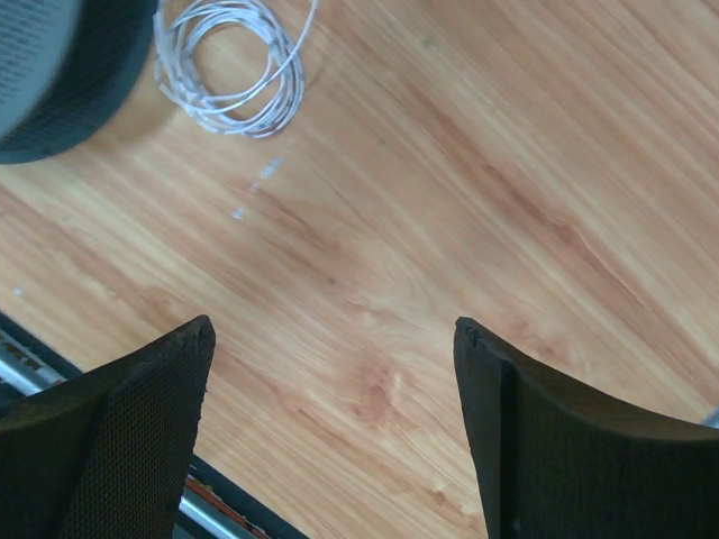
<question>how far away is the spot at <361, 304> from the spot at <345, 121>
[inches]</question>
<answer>4.0</answer>
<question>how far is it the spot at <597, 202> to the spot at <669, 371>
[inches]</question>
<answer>4.4</answer>
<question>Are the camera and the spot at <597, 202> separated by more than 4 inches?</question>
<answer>Yes</answer>
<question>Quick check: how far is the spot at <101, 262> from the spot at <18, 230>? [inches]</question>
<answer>2.1</answer>
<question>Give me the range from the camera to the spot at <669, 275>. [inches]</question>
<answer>10.6</answer>
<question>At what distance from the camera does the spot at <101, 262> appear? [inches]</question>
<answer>11.1</answer>
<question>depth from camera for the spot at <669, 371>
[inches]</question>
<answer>11.2</answer>
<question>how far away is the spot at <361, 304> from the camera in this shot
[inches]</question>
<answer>11.1</answer>
